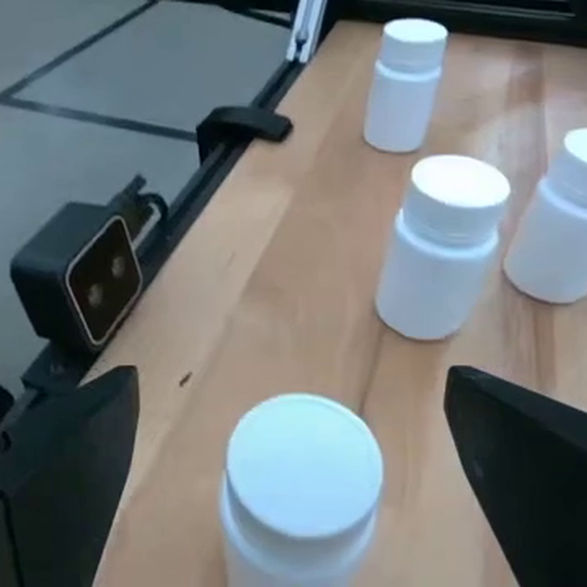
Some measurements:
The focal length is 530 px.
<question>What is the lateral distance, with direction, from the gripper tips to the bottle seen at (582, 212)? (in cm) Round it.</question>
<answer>Looks like 13 centimeters to the right.</answer>
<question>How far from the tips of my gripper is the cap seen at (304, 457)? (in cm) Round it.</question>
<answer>Distance is 2 centimeters.</answer>
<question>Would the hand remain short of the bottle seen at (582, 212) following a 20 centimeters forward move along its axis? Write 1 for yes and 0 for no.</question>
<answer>0</answer>
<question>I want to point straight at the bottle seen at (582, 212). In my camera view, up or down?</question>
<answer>Up, toward the bottle seen at (582, 212).</answer>
